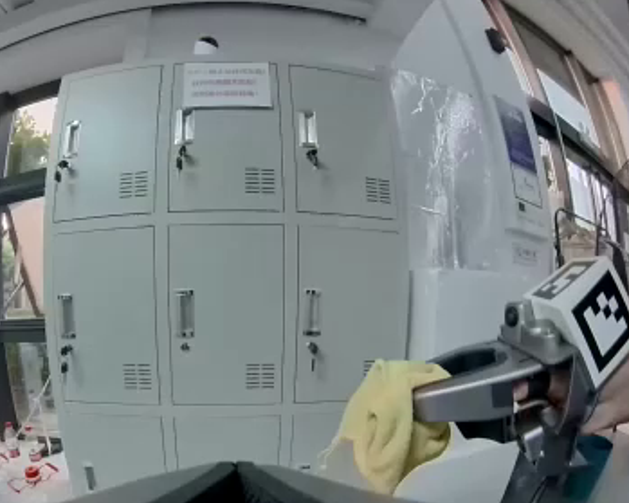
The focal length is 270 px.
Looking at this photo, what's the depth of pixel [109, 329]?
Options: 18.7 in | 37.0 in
18.7 in
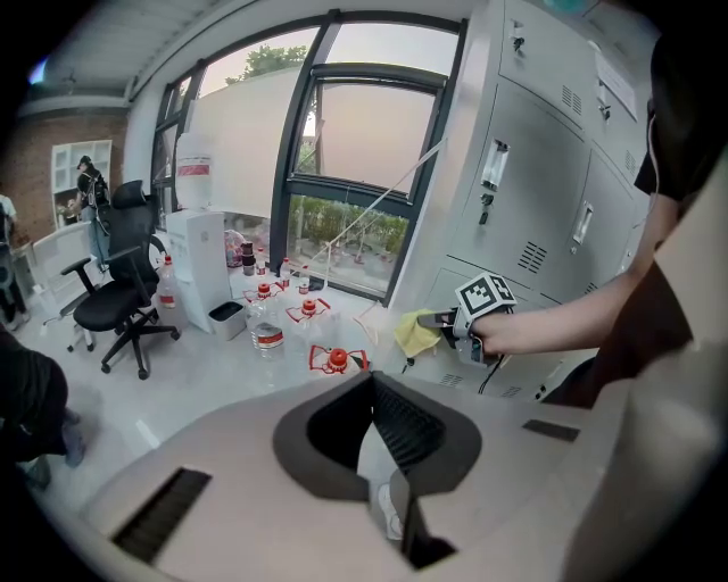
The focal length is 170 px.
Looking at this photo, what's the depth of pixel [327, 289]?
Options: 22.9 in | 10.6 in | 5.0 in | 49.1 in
49.1 in
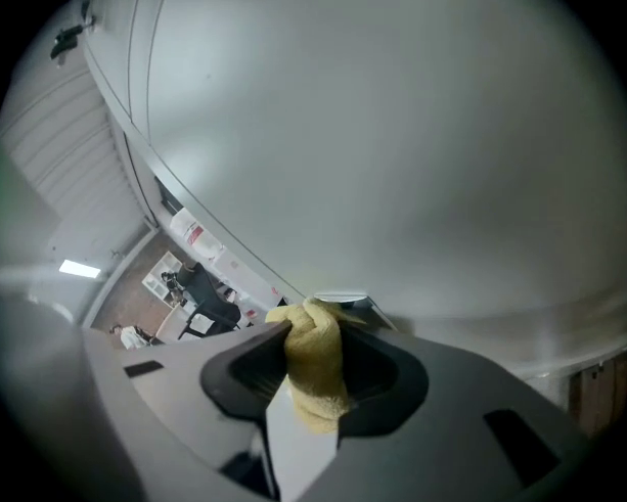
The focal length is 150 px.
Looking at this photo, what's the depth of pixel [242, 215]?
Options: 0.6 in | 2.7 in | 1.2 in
2.7 in
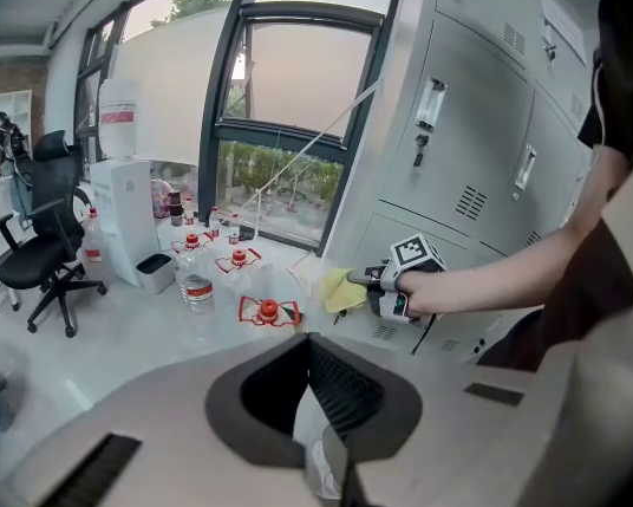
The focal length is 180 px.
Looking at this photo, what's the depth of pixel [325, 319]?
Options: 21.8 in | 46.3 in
21.8 in
